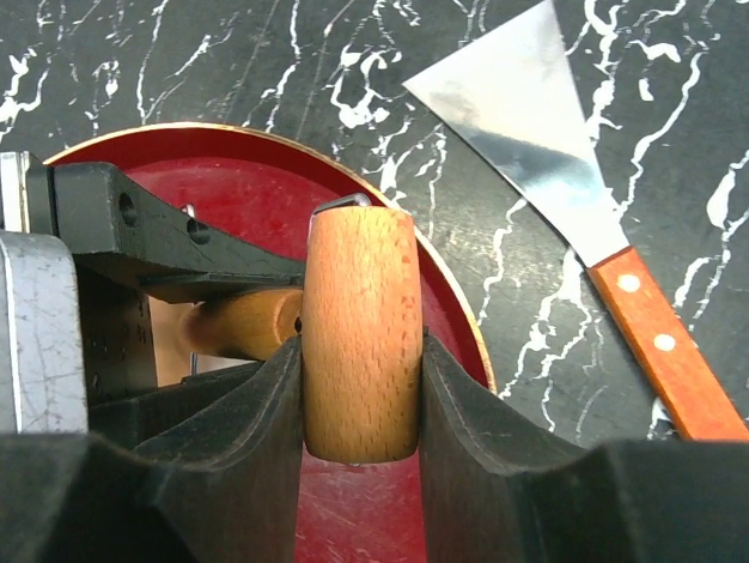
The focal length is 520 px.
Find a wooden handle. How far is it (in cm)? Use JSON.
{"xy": [704, 413], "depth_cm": 22.9}
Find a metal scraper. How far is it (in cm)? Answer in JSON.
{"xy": [499, 92], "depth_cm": 25.6}
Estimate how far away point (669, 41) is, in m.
0.250
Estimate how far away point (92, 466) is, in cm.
3.7
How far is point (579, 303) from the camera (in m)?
0.251
